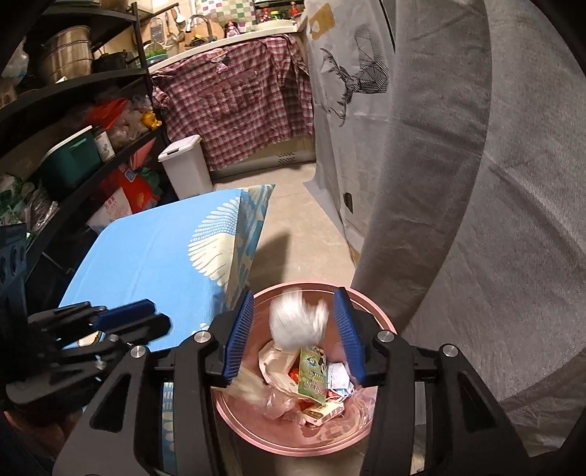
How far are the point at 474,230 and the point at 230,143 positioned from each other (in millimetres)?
1180

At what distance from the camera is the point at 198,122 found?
100.3 cm

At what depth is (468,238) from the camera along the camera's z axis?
0.594ft

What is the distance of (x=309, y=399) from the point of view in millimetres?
353

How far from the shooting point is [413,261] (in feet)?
0.90

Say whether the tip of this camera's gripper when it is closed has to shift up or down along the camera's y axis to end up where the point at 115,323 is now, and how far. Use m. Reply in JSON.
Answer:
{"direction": "down", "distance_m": 0.027}

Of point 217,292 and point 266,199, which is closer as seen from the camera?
point 217,292

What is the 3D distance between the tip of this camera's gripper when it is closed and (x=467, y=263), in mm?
192

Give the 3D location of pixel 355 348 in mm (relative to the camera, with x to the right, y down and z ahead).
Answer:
(24, 41, 76)

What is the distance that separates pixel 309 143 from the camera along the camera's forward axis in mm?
1201

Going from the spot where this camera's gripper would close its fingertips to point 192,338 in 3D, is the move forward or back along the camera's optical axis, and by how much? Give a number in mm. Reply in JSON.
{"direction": "back", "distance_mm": 55}

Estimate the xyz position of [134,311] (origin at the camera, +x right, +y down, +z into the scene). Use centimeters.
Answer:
(-12.5, 5.7, 13.9)

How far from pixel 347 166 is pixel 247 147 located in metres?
0.81

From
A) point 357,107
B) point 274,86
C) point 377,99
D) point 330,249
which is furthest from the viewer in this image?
point 274,86

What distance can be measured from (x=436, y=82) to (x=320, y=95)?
2.187 feet

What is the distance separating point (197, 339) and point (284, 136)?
46.31 inches

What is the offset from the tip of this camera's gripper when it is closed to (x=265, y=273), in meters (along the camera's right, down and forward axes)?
(-0.090, 0.073, 0.602)

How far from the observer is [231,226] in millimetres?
415

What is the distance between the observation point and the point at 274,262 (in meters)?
0.76

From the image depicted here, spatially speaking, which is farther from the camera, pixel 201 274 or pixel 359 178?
pixel 359 178

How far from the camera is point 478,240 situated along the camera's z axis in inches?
6.47

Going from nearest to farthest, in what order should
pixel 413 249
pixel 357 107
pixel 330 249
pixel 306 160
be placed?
pixel 413 249
pixel 357 107
pixel 330 249
pixel 306 160

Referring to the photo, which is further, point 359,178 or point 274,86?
point 274,86

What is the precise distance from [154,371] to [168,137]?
1.32m

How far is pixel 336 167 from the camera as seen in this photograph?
0.59 m

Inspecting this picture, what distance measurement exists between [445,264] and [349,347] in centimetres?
22.4

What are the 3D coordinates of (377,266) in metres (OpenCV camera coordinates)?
(0.130, 0.040, 0.327)
